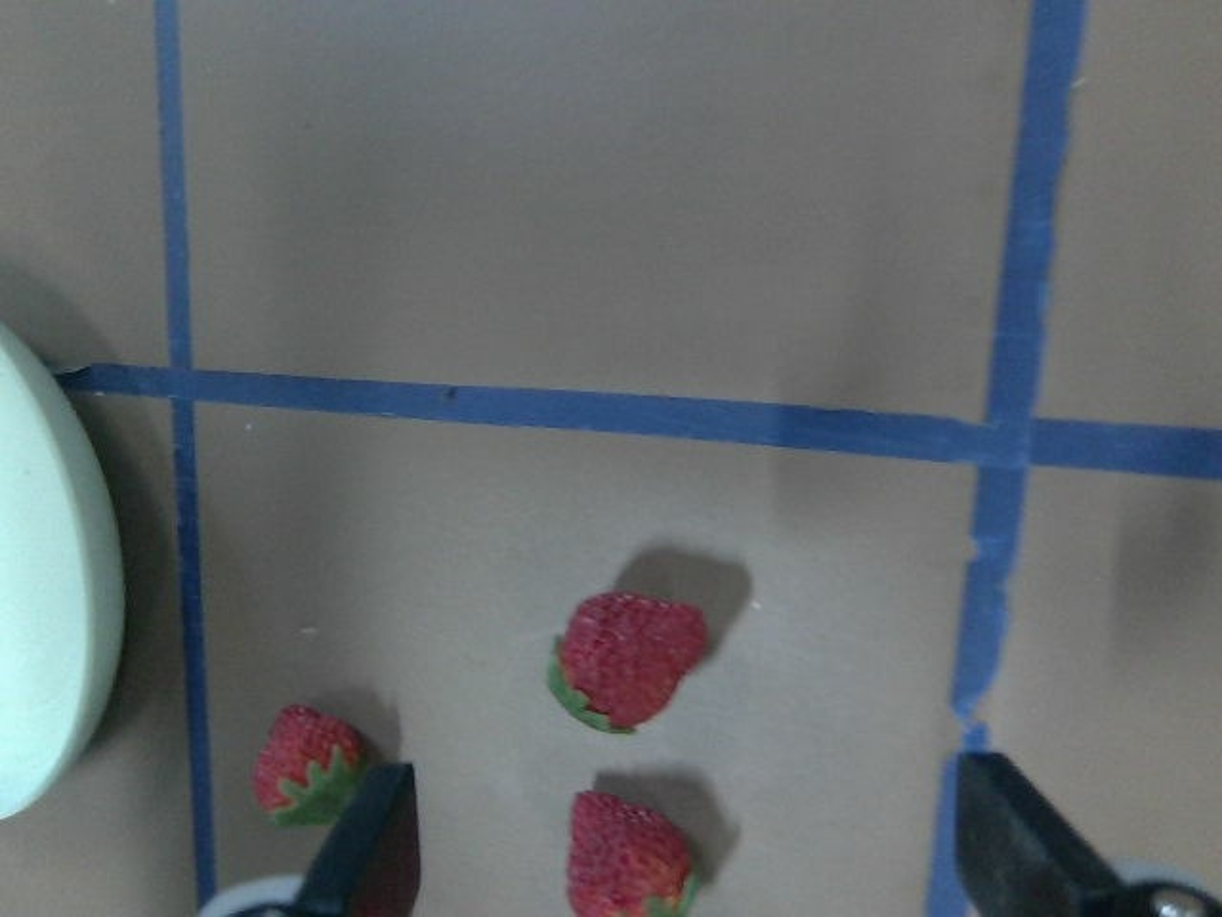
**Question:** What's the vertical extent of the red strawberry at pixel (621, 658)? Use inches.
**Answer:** 1.2 in

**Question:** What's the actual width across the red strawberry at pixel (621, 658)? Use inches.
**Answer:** 1.1 in

